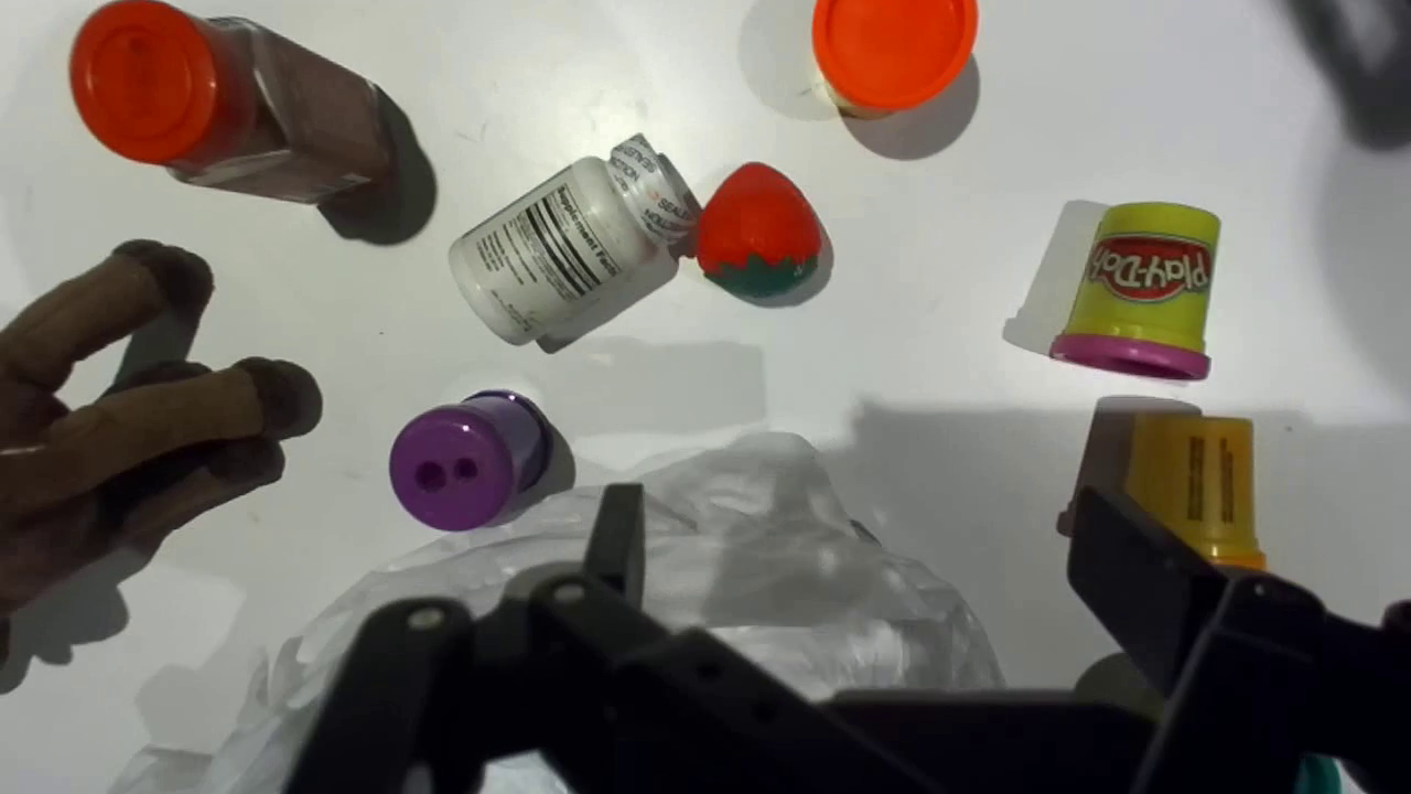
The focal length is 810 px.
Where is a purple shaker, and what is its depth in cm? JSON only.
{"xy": [459, 463], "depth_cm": 28.5}
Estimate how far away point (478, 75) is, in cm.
31.8
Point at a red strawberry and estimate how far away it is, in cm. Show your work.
Pixel: (758, 225)
Edges: (709, 201), (813, 273)
Span in pixels = √((813 - 709)² + (273 - 201)²) = 126 px
Physical span ≈ 4.5 cm
Depth = focal length × physical span / span in pixels = 810 × 4.5 / 126 = 28.9 cm
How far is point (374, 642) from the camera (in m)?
0.103
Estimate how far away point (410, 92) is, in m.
0.322
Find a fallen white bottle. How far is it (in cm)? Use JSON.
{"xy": [551, 247], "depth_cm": 27.6}
